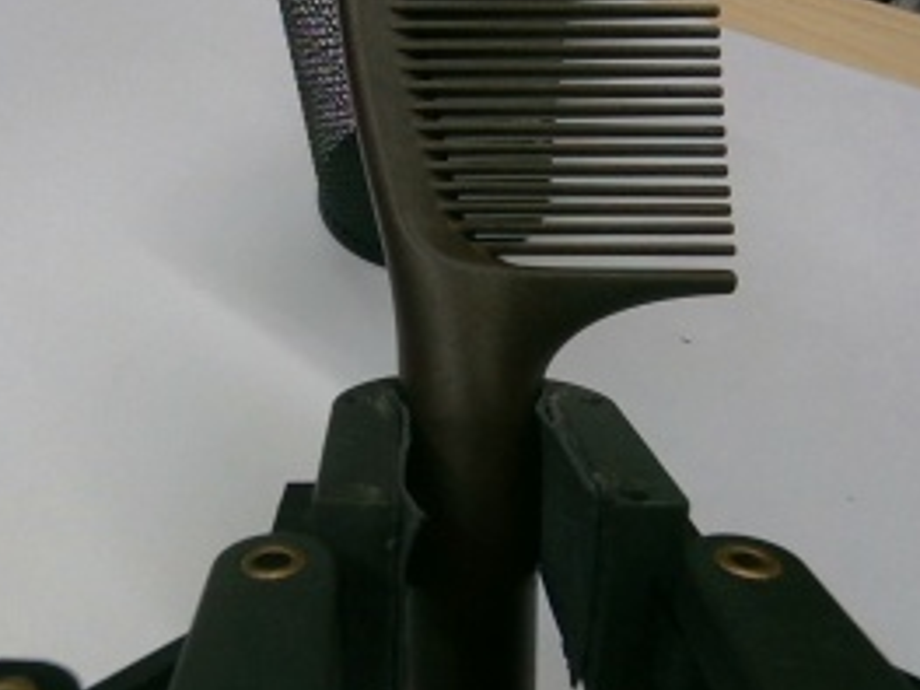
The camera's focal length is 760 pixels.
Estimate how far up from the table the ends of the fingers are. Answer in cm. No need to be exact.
9 cm
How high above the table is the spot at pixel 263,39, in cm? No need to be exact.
0 cm
